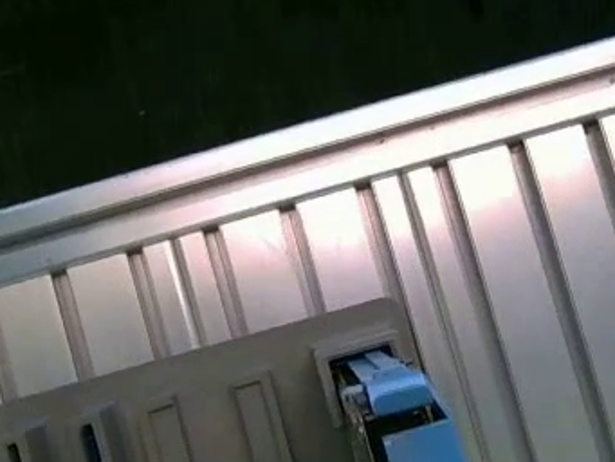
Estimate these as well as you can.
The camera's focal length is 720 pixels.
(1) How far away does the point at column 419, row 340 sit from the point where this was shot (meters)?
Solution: ~0.351 meters.
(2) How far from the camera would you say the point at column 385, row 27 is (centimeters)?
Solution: ~118.7 centimeters.
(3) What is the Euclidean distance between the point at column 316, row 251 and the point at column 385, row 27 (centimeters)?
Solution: ~90.7 centimeters.
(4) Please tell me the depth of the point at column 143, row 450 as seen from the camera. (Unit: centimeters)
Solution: ~33.7 centimeters.
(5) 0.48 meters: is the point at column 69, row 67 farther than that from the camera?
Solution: Yes.
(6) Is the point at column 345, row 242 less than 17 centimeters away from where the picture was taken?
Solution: No.
